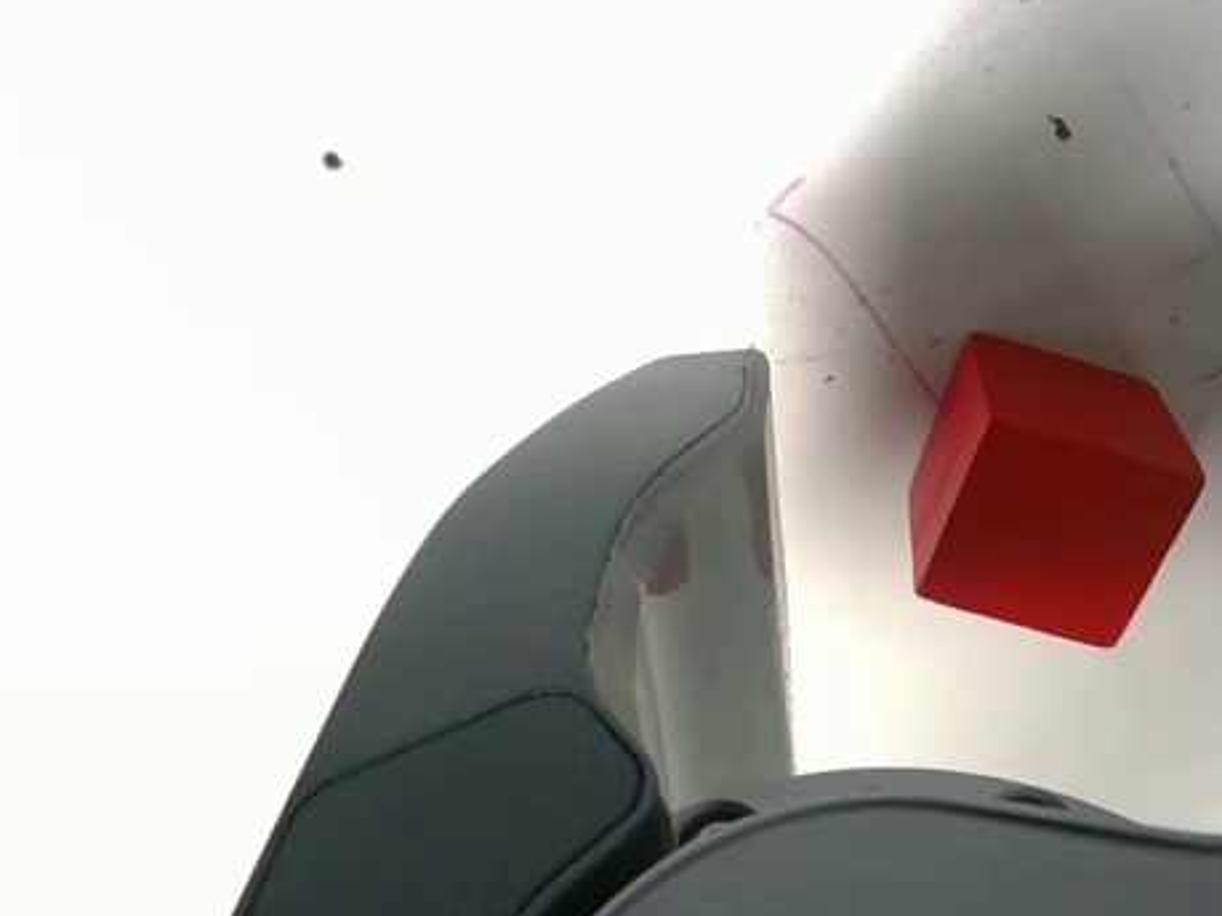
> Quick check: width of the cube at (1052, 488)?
Maybe 5.1cm.
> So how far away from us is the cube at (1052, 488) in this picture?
18.2cm, roughly.
